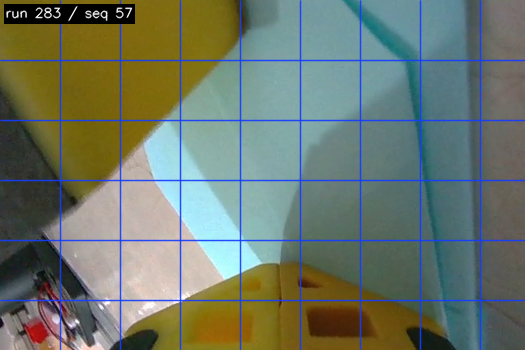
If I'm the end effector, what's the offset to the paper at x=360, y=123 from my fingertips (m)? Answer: 0.012 m right, 0.047 m up and 0.011 m back
